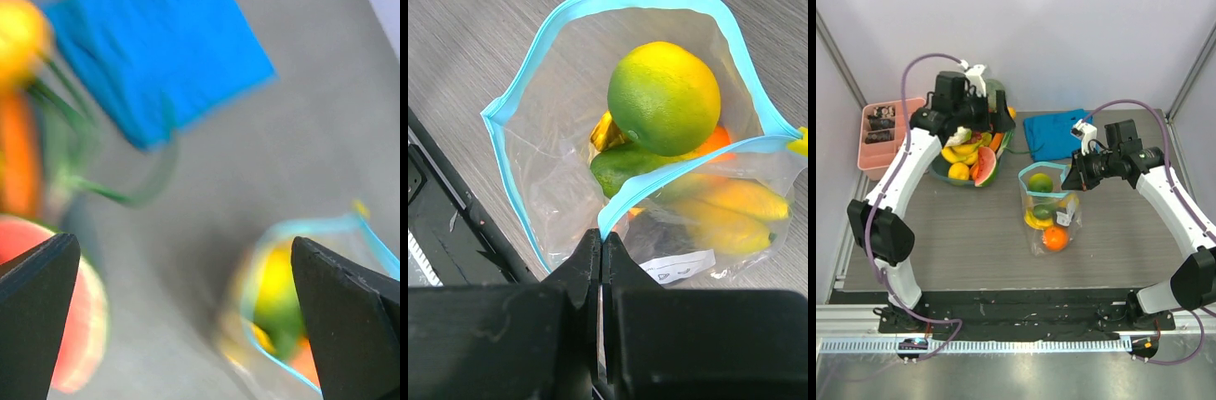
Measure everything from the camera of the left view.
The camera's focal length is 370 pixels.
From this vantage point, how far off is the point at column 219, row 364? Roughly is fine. about 44 cm
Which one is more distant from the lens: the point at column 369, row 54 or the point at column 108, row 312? the point at column 369, row 54
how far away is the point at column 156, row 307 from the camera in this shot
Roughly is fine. about 42 cm
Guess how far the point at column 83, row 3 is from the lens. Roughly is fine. about 41 cm
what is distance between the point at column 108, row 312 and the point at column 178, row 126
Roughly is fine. about 23 cm
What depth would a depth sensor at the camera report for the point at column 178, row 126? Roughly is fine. about 45 cm
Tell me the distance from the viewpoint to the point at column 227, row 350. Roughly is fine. about 44 cm
